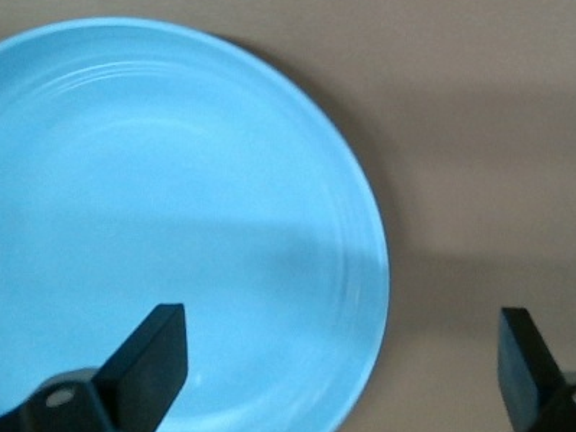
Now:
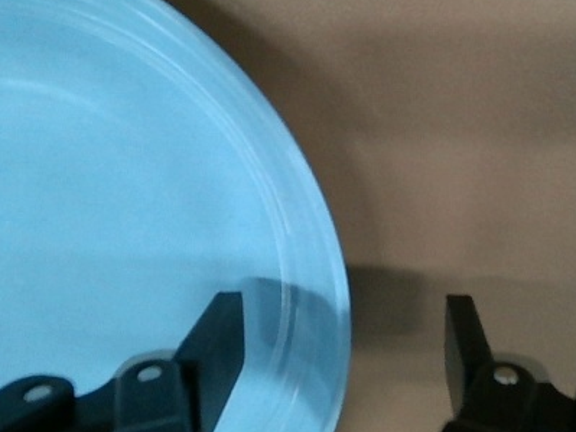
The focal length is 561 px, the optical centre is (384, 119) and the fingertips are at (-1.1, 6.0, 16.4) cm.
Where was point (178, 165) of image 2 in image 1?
[266, 170]
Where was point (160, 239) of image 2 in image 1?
[250, 217]
